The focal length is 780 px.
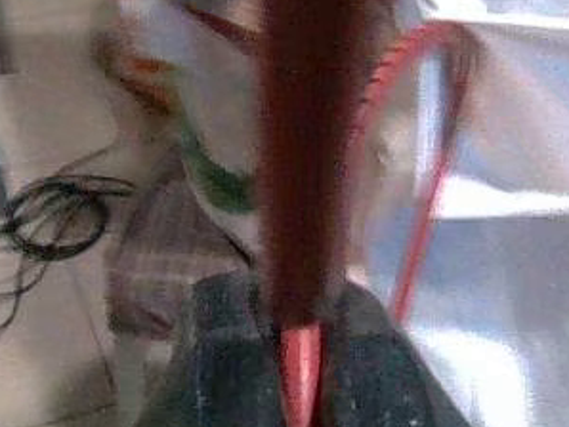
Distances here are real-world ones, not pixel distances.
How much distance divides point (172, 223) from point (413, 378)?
24.25 inches

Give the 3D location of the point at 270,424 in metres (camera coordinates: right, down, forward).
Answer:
(-0.001, 0.018, 0.065)

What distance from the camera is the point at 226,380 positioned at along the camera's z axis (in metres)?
0.068

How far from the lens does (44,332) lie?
3.324 feet

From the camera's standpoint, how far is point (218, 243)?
664 millimetres

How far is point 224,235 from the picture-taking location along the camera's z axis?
2.190 feet

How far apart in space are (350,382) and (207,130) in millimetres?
535

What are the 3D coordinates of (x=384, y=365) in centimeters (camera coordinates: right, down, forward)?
(0.9, 1.4, 7.1)

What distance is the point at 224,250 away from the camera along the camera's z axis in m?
0.660

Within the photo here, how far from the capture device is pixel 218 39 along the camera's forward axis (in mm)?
472

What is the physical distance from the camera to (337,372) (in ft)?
0.234

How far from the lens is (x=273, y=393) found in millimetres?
68

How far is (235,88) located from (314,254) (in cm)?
48.0

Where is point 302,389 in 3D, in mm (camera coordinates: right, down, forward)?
(2, 17, 74)

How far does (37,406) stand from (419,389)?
3.111ft

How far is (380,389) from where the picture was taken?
6.9 centimetres
